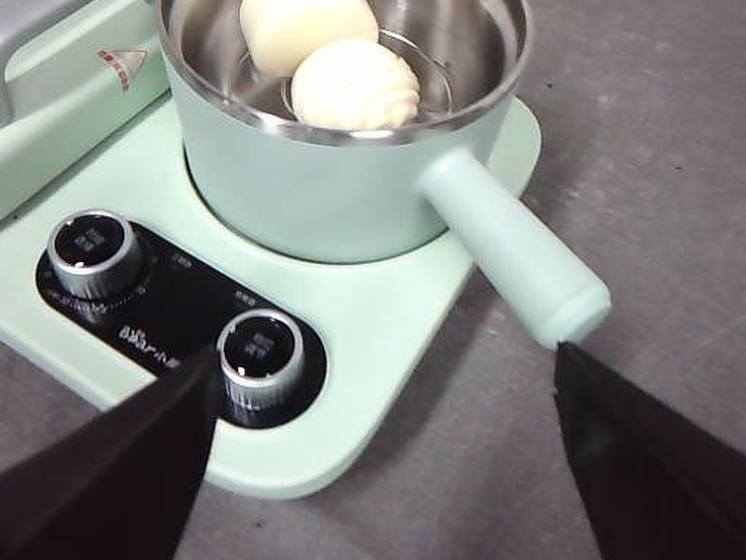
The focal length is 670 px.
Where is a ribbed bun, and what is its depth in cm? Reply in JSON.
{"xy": [354, 85], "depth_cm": 28.1}
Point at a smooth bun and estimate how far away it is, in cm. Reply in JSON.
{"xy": [305, 12], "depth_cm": 30.3}
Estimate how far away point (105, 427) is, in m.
0.090
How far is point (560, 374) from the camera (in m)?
0.118
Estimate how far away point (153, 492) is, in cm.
9.4
